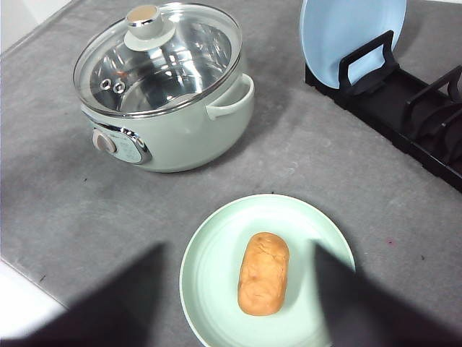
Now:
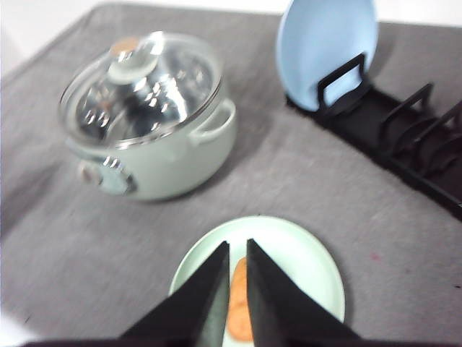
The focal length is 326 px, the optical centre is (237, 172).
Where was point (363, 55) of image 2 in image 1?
[391, 32]
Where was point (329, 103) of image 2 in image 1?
[351, 81]
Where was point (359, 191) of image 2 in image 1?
[377, 174]
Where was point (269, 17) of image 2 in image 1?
out of view
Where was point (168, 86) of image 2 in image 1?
[186, 56]
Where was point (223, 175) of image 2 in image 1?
[238, 151]
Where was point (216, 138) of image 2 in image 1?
[233, 112]
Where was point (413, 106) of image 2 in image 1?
[440, 89]
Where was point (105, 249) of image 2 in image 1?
[117, 218]
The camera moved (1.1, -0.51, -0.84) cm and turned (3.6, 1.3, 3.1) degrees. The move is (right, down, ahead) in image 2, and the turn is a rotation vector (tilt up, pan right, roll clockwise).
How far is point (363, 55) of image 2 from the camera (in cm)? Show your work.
Match in image 1: (391, 32)
Lens distortion: small
With the camera's turn undone = (391, 32) rotated by (-3.6, -1.3, -3.1) degrees = (371, 49)
Shift in x = 371 − 363 = 8 px, too small to triangulate
Estimated depth ≈ 52.3 cm
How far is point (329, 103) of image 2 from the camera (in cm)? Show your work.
Match in image 1: (351, 81)
Lens distortion: small
With the camera's turn undone = (351, 81) rotated by (-3.6, -1.3, -3.1) degrees = (337, 98)
Shift in x = 337 − 329 = 8 px, too small to triangulate
Estimated depth ≈ 54.4 cm
